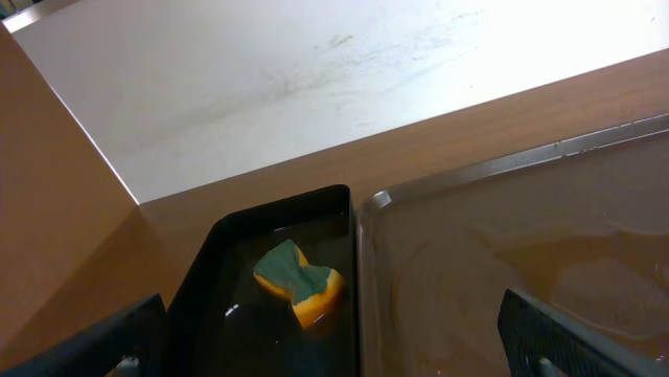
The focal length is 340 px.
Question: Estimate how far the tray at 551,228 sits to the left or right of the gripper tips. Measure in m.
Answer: Right 0.193 m

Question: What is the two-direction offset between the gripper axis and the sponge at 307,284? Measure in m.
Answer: Left 0.026 m, down 0.147 m

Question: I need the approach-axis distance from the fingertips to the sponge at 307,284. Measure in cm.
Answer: 17.5 cm

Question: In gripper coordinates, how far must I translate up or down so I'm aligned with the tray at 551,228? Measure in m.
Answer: Down 0.092 m

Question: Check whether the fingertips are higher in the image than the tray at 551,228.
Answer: No

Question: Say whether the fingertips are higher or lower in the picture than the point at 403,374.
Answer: Higher

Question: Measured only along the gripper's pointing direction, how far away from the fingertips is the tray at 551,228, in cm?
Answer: 18.4 cm

